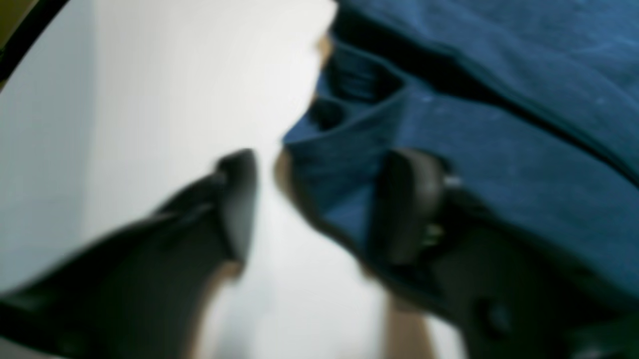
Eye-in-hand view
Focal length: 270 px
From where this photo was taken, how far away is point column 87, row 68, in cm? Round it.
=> 15
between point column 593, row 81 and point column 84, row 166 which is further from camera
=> point column 84, row 166
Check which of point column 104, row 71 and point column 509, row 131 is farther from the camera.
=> point column 104, row 71
